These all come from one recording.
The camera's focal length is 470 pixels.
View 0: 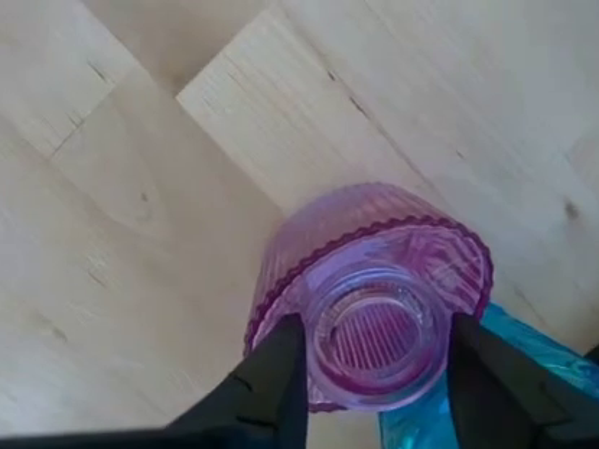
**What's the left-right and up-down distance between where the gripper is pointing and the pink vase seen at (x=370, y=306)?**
Left by 0.3 cm, then up by 0.6 cm.

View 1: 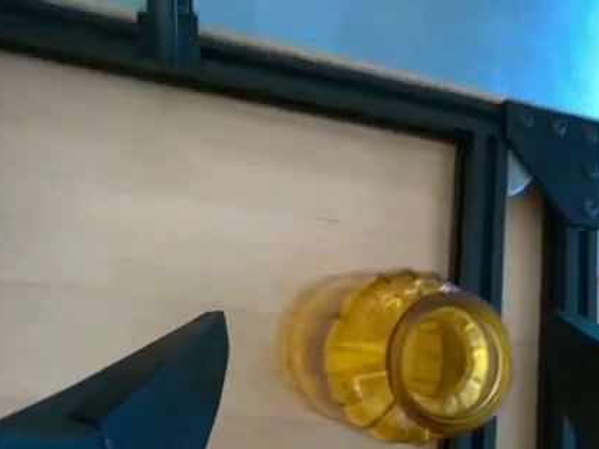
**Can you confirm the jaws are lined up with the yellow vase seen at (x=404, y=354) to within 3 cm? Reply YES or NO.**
YES.

